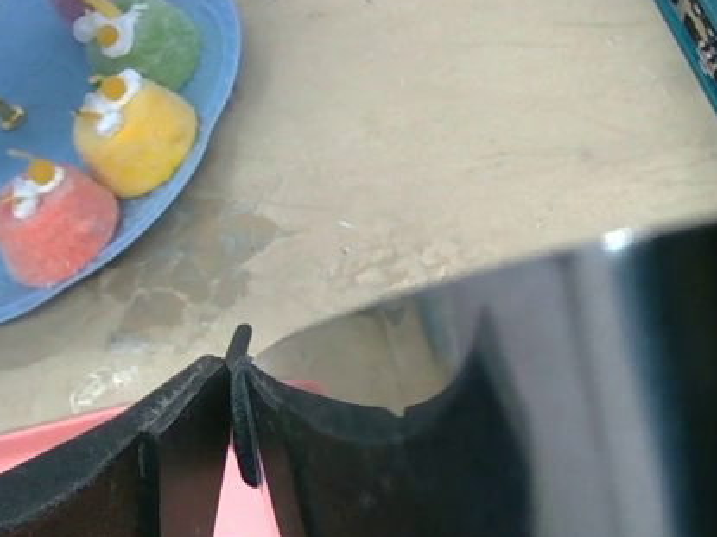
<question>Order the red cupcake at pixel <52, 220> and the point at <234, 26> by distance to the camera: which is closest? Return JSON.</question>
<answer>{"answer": "red cupcake at pixel <52, 220>"}</answer>
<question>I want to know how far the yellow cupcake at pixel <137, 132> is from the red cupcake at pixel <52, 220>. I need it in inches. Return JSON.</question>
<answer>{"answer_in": 2}</answer>
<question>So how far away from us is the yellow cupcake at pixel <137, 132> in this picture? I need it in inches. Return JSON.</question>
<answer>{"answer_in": 13}</answer>
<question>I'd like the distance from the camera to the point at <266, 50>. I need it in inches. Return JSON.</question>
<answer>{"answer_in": 15}</answer>
